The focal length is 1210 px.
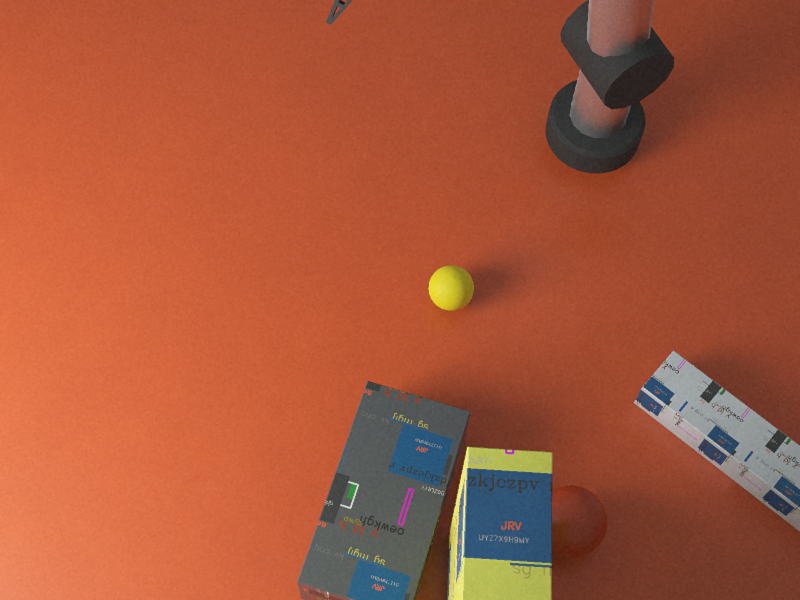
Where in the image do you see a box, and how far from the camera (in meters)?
(385, 498), 0.942 meters

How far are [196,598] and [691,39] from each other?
2.355ft

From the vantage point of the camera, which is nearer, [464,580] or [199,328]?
[464,580]

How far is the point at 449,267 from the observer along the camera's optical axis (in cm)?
105.8

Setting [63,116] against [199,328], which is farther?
[63,116]

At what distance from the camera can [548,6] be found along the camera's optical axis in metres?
1.229

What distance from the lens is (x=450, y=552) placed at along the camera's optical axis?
0.956m

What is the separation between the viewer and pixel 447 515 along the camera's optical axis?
999mm

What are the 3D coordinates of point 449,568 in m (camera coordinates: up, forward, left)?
(-0.211, 0.956, -0.039)

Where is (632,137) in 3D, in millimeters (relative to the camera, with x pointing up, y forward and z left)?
(150, 1121, -215)

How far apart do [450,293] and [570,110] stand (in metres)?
0.221

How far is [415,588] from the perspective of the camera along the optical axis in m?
0.912

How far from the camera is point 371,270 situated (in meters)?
1.096

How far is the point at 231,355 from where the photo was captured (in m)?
1.057

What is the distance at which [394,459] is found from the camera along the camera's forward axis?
0.956m

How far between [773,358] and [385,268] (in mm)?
351

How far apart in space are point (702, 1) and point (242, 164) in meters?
0.498

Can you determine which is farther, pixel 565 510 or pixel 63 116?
pixel 63 116
